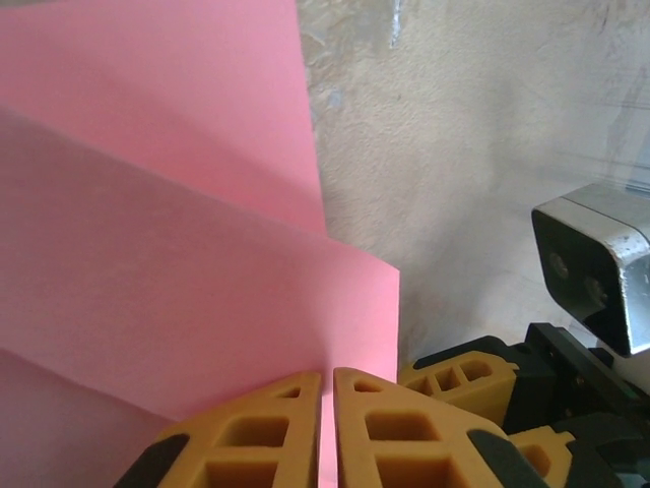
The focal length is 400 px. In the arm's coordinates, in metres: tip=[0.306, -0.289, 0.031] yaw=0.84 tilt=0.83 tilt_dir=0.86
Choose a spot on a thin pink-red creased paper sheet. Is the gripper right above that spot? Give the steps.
Thin pink-red creased paper sheet: pixel (177, 279)
Where the gripper would land: (284, 358)
Gap right in the picture ≈ -0.027 m
Gap up in the picture ≈ 0.038 m
Picture right, in the arm's axes = (cos(yaw), sin(yaw)) = (cos(0.84), sin(0.84)) = (0.667, 0.745)
Picture up, in the arm's axes = (-sin(yaw), cos(yaw)) = (-0.745, 0.667)
Move = gap right * picture right + gap up * picture up = -0.027 * (0.667, 0.745) + 0.038 * (-0.745, 0.667) = (-0.046, 0.005) m
Target = tip + move = (0.306, -0.289) + (-0.046, 0.005) = (0.260, -0.284) m
Length of the move = sqrt((-0.046)^2 + 0.005^2) = 0.046 m
Lined up (within 0.02 m)? 0.046 >= 0.02, so no
